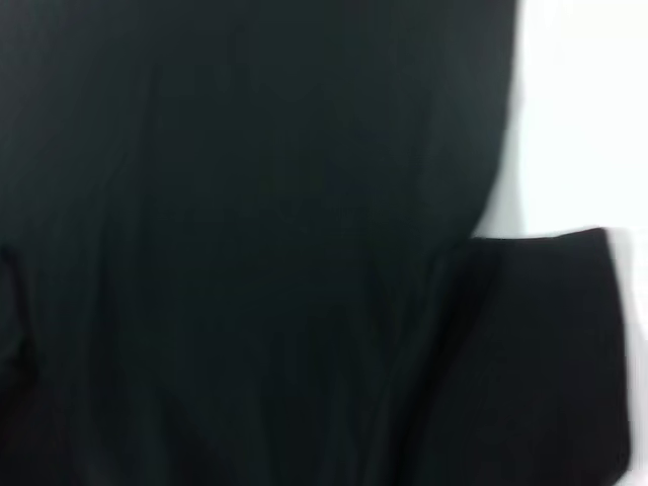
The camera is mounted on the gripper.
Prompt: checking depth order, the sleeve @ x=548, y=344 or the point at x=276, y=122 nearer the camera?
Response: The sleeve @ x=548, y=344

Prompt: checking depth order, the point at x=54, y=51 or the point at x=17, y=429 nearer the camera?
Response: The point at x=17, y=429

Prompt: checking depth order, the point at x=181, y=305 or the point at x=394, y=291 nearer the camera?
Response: The point at x=394, y=291

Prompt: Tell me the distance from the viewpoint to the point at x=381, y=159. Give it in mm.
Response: 303mm

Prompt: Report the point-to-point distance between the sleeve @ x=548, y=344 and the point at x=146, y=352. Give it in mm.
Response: 211mm

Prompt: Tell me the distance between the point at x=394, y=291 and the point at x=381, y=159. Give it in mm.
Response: 69mm

